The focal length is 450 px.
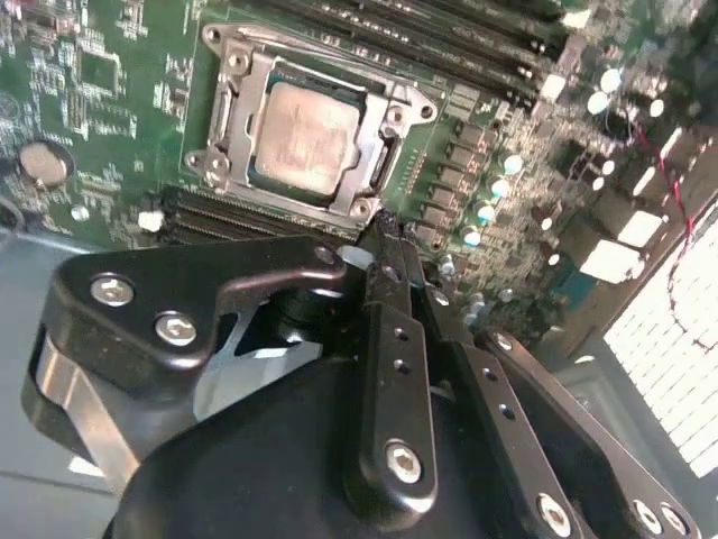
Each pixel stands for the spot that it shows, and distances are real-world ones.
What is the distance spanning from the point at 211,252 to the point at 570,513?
77 millimetres

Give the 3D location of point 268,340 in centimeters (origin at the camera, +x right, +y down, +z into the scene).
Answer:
(-2.1, 1.7, 10.6)

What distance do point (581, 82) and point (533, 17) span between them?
36mm

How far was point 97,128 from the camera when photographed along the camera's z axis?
0.202 m

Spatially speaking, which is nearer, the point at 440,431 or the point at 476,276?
the point at 440,431

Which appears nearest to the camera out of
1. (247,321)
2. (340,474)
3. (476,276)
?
(340,474)

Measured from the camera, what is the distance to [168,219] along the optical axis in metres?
0.214

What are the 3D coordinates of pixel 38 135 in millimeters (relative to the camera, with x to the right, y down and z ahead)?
(-147, -61, 204)

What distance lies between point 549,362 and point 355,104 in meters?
0.168

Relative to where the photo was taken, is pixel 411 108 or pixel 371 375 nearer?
pixel 371 375

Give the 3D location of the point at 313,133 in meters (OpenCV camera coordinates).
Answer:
(-0.019, -0.058, 0.193)

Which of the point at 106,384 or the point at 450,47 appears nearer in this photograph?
the point at 106,384

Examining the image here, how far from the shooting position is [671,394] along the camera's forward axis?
173mm

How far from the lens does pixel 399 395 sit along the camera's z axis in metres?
0.074

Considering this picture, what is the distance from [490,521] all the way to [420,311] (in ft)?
0.196

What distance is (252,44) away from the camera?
180 millimetres

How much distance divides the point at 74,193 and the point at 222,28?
0.369ft

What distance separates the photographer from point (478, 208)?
21.4 cm

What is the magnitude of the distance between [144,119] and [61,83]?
0.119 ft

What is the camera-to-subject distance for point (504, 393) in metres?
0.087

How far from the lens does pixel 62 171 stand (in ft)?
0.678

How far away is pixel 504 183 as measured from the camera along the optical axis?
206mm

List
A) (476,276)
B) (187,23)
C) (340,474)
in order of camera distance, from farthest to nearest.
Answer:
(476,276)
(187,23)
(340,474)
